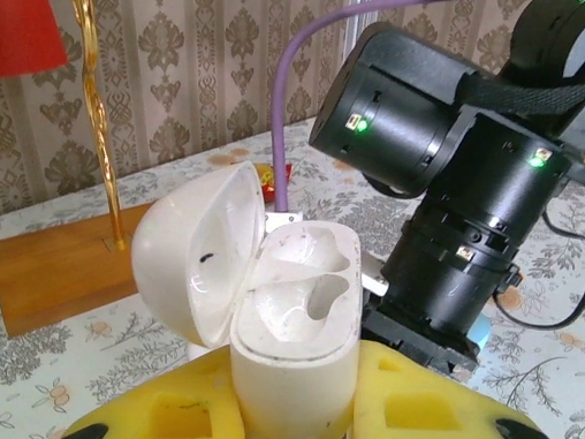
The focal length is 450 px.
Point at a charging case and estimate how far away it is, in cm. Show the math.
Pixel: (278, 295)
Endpoints: (182, 186), (353, 393)
Size in the image = sqrt((353 - 182)^2 + (393 - 186)^2) = 268 px
Real size: about 4.4 cm
Depth = focal length * real size / size in the image = 450 * 4.4 / 268 = 7.4 cm
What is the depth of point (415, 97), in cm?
20.2
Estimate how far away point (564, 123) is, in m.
0.184
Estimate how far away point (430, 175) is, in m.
0.211
